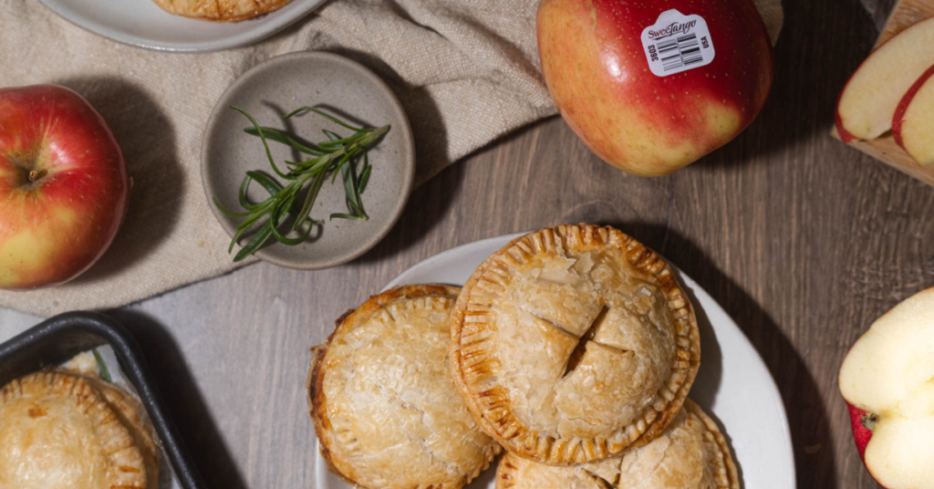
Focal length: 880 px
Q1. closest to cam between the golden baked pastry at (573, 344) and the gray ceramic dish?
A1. the golden baked pastry

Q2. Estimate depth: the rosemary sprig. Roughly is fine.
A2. approximately 35 centimeters

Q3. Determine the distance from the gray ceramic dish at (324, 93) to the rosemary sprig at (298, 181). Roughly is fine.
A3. approximately 5 centimeters

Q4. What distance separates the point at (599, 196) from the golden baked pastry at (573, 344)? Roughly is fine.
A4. approximately 9 centimeters

